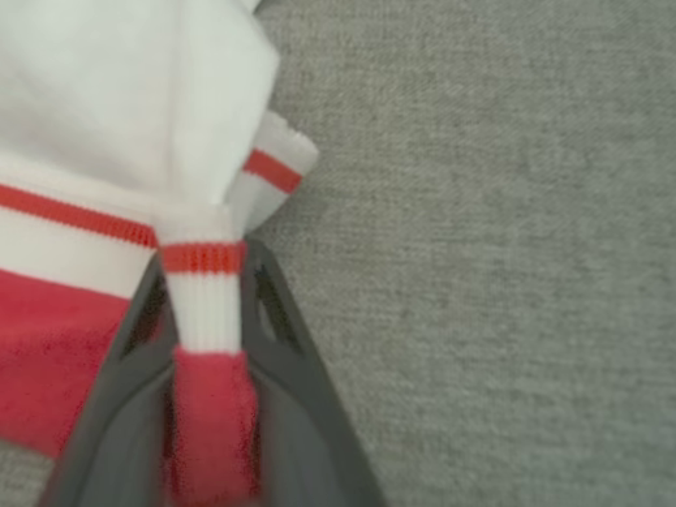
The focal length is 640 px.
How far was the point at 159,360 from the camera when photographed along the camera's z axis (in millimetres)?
73

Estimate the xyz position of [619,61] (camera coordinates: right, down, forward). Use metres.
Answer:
(0.054, -0.038, 0.138)

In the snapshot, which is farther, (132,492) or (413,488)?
(413,488)

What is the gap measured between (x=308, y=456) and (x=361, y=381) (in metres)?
0.04

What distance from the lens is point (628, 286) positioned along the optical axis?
0.375 feet

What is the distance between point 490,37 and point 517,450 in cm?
8.2

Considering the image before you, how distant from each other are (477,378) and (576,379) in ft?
0.05

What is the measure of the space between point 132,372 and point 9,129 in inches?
2.11

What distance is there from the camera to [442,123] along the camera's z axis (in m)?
0.13

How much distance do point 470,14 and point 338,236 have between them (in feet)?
0.20

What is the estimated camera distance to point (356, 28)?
5.41 inches

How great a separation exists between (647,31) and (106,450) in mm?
134

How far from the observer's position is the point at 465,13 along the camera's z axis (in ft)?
0.47

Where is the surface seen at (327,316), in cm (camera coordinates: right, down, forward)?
(-0.2, 1.0, 10.6)

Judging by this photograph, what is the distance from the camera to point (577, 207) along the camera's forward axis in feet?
0.39

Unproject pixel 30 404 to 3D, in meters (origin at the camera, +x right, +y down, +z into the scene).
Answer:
(-0.047, 0.024, 0.092)

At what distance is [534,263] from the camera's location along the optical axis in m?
0.11

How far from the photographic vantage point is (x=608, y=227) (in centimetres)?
11.9

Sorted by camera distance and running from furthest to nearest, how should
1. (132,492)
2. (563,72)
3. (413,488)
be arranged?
1. (563,72)
2. (413,488)
3. (132,492)

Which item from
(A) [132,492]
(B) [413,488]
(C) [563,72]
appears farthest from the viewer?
(C) [563,72]

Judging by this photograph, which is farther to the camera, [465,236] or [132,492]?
[465,236]

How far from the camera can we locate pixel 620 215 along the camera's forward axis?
12.0cm
